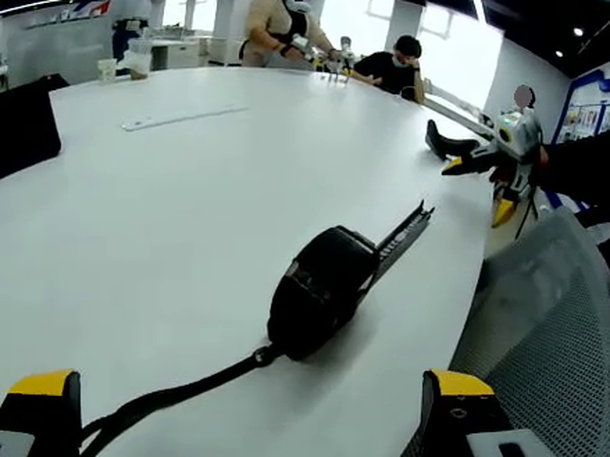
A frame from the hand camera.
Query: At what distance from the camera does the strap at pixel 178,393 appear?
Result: The camera is 0.151 m from the strap at pixel 178,393.
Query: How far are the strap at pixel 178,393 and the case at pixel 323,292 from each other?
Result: I'd say 0.111 m.
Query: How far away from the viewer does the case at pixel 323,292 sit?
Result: The case at pixel 323,292 sits about 0.164 m away.
